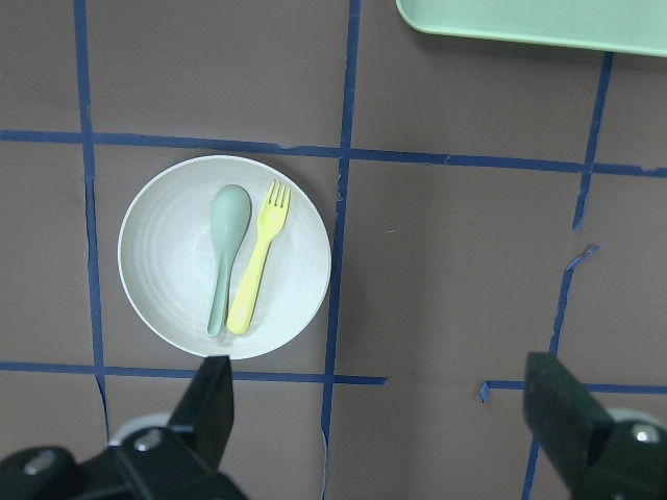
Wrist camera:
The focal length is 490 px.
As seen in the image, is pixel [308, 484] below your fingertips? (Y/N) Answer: Y
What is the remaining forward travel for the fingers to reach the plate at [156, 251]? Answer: 0.311 metres
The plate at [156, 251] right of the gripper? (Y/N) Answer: N
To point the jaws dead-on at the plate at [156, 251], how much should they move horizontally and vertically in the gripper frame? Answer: 0.199 metres to the left, then 0.030 metres down
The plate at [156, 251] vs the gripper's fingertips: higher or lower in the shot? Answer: higher
